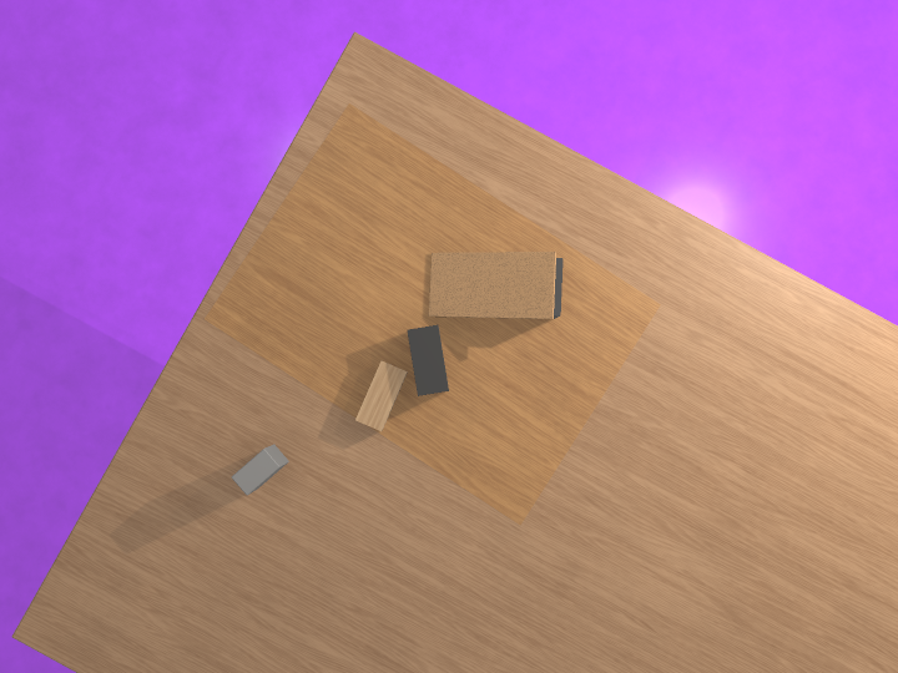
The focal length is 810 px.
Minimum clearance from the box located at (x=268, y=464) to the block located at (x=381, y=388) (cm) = 8.7
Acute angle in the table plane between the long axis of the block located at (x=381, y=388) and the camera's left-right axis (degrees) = 67
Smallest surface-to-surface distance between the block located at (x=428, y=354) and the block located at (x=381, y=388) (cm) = 0.7
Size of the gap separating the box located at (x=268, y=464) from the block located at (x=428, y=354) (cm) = 15.9
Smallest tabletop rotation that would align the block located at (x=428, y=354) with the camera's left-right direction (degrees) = 81
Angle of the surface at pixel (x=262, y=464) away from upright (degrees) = 90
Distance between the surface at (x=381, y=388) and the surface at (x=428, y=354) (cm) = 6.4
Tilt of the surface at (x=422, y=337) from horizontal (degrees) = 0
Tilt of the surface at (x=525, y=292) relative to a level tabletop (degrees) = 22
